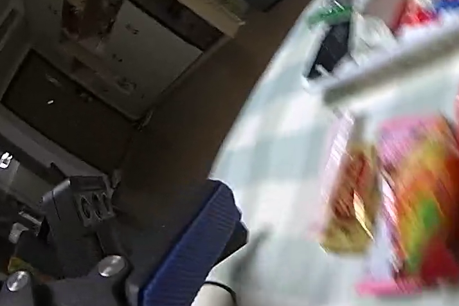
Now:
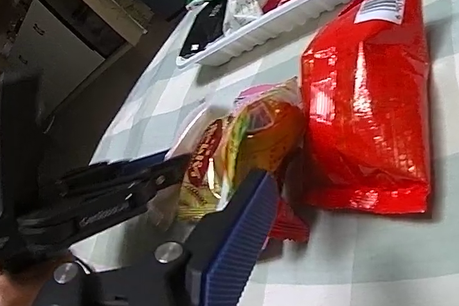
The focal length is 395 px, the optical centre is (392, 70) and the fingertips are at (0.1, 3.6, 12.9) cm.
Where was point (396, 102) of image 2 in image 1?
out of view
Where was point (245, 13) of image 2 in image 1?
[374, 35]
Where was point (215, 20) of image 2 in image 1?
[339, 41]
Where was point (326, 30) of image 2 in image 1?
out of view
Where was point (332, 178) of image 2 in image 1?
out of view
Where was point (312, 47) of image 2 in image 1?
out of view
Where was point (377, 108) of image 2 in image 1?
out of view
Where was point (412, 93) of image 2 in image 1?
out of view
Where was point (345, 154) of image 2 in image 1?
out of view
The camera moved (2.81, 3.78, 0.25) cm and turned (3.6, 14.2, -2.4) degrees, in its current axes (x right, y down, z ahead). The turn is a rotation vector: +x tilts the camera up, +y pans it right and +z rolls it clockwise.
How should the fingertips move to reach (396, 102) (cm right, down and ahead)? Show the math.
In image 1: out of view, so can't triangulate
Estimated depth ≈ 16.8 cm
Right of the camera = (x - centre x) * depth / focal length = (396 - 392) * 16.8 / 395 = 0.2 cm
Down from the camera = (y - centre y) * depth / focal length = (102 - 70) * 16.8 / 395 = 1.4 cm
From the fingertips = (right, down, depth) - fingertips = (0.2, 1.4, 16.8) - (0.1, 3.6, 12.9) = (0.1, -2.2, 3.9) cm
Between the fingers? no
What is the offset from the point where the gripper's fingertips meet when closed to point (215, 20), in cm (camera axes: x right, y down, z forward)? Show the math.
In image 1: (339, 41)
Lens distortion: too large to triangulate
Estimated depth ≈ 32.5 cm
Right of the camera ≈ -15.8 cm
Down from the camera ≈ -4.5 cm
From the fingertips = (right, down, depth) - fingertips = (-15.8, -4.5, 32.5) - (0.1, 3.6, 12.9) = (-15.9, -8.1, 19.6) cm
Between the fingers? no
